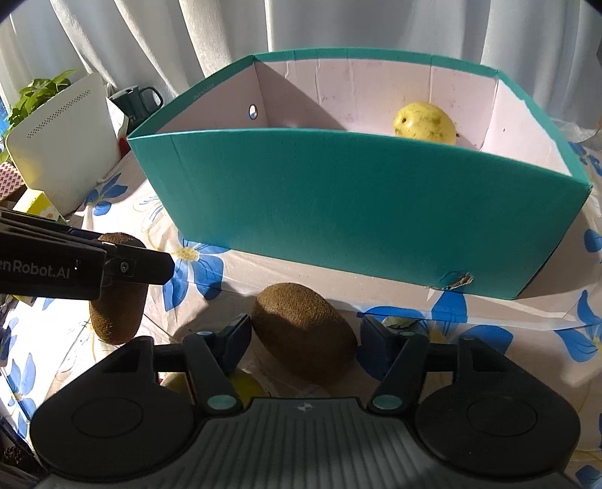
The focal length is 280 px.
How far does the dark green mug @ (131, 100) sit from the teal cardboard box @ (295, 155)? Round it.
52 centimetres

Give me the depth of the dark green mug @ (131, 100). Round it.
42 centimetres

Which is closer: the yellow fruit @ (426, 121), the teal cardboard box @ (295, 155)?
the teal cardboard box

